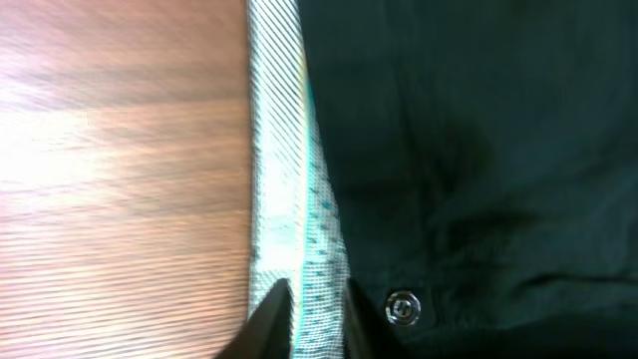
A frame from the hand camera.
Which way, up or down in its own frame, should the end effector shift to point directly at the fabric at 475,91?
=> Up
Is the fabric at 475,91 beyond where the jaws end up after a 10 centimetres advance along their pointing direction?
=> No
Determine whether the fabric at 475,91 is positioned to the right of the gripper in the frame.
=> Yes
